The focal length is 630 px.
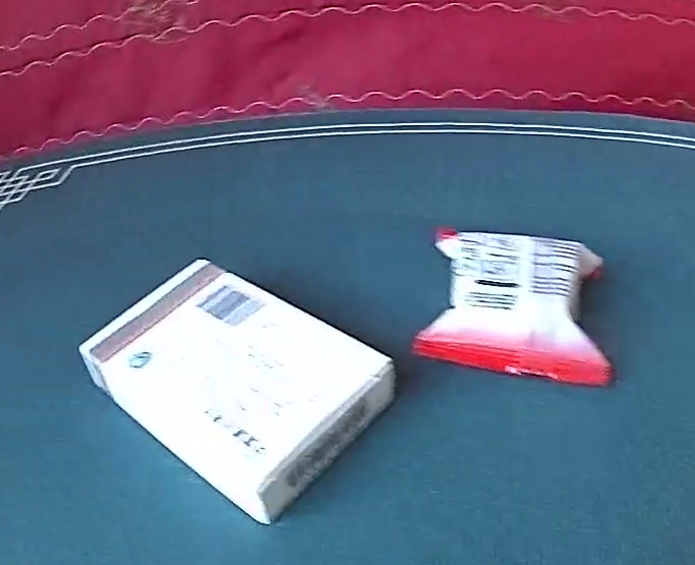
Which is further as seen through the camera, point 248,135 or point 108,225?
point 248,135

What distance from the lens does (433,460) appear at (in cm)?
19.3

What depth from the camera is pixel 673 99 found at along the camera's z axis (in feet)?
1.59

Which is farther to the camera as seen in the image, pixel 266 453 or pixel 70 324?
pixel 70 324

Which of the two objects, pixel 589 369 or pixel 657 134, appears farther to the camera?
pixel 657 134

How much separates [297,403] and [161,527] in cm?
6.0

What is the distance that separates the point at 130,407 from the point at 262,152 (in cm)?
20.9

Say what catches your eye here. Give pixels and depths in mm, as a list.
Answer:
- white carton (235, 382): 201 mm
- red-and-white sachet (511, 313): 212 mm

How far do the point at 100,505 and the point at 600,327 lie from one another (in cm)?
19.9

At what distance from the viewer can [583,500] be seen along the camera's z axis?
0.17 metres

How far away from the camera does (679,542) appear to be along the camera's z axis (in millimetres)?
158

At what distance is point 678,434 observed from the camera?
190 millimetres

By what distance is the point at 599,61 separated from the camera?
1.574 feet

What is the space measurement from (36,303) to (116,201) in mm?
92

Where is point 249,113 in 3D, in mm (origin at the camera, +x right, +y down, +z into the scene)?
(-85, -146, 522)

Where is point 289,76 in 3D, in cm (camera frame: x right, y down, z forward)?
(-5.2, -17.4, 50.8)

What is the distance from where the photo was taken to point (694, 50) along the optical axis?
468mm

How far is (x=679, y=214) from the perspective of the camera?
11.85 inches
